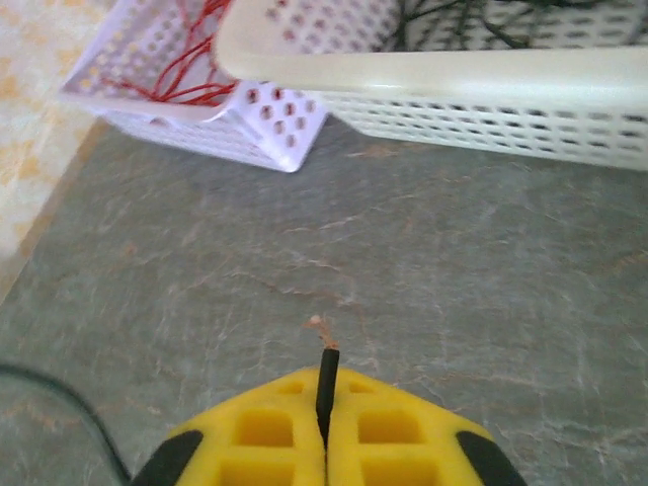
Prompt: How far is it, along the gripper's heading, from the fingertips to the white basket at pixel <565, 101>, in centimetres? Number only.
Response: 4.6

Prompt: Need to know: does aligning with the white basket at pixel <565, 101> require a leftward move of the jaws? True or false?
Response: False.

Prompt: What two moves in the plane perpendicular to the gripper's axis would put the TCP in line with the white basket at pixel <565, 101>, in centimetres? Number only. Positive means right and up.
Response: (6.6, 5.9)

